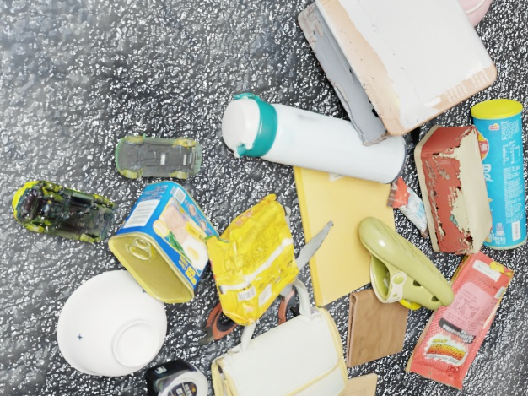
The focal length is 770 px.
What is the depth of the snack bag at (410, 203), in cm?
105.3
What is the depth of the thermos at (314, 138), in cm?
89.3
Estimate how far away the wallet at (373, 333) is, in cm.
107.9
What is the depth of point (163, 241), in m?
0.770
